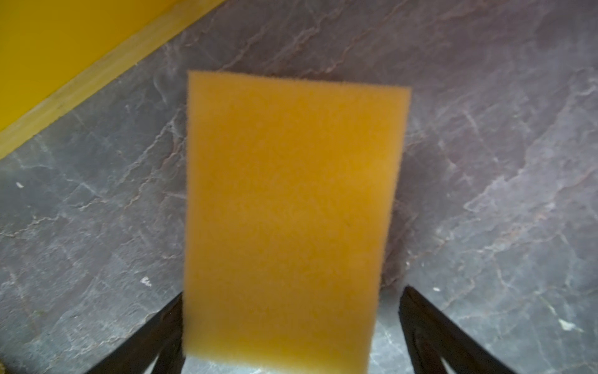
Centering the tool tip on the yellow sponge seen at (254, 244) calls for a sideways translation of 0.6 inches left.
